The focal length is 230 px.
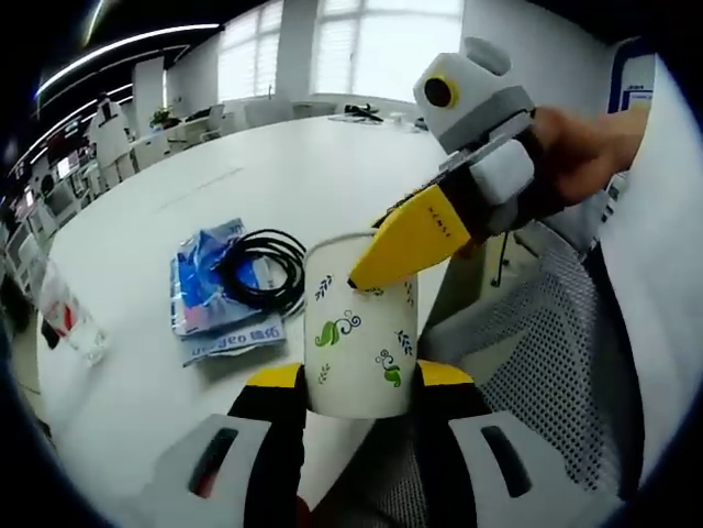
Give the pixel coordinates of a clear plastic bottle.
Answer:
(68, 315)

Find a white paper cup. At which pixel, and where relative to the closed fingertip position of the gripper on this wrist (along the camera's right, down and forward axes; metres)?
[363,329], offset (0.004, -0.023, -0.031)

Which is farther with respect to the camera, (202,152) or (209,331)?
(202,152)

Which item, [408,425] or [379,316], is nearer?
[379,316]

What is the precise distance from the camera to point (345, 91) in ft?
7.40

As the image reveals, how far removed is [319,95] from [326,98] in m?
0.14

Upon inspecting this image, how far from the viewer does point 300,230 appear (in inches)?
13.78

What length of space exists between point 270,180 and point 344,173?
0.18 metres

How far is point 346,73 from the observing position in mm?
2098

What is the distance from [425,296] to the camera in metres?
0.28

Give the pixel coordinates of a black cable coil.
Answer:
(264, 271)

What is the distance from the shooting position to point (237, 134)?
3.093 ft

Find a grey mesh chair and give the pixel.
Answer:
(550,341)

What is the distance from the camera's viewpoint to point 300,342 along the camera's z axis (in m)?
0.21

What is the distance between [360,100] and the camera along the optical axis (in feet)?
7.31

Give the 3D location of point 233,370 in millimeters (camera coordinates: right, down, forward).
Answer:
(-119, 102, 180)

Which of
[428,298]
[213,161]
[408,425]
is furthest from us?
[213,161]

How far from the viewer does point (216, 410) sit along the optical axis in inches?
5.75

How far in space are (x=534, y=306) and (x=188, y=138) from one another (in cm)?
384.9

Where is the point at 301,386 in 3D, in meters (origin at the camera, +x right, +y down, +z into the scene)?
(-0.026, 0.057, 0.093)

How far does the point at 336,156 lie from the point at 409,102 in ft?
6.56

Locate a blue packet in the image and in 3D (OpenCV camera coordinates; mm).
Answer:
(214, 293), at (-136, 29, 187)

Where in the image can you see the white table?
[275,166]
